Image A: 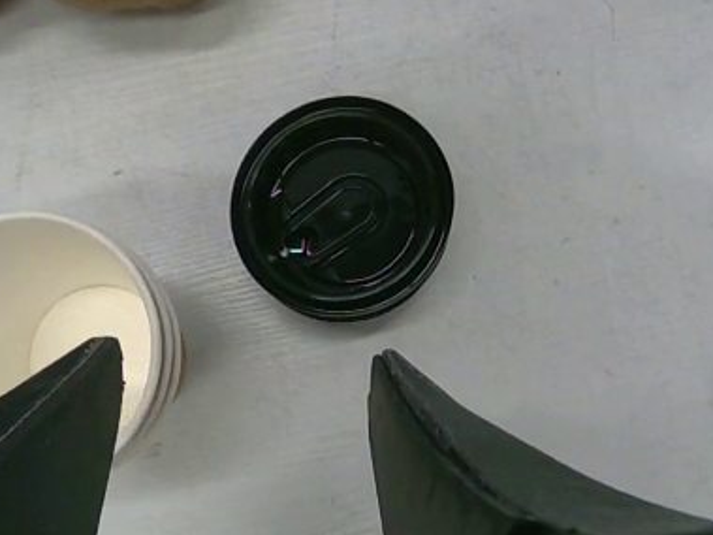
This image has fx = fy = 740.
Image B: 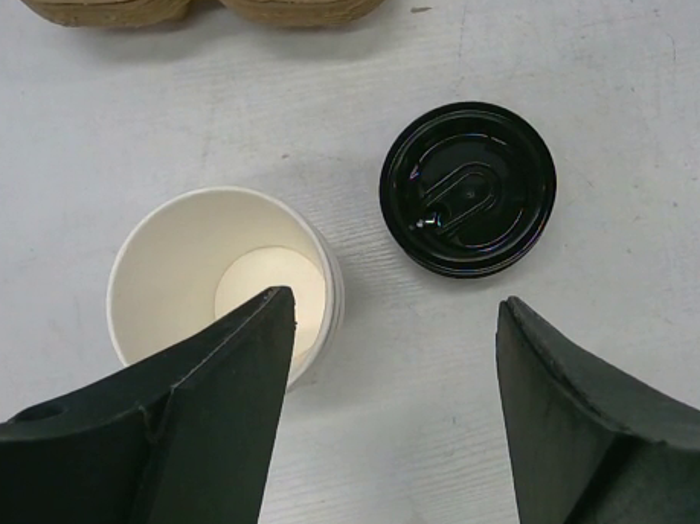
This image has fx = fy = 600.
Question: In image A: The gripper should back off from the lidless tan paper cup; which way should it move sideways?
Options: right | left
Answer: right

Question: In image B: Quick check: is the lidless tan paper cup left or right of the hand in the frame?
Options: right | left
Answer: left

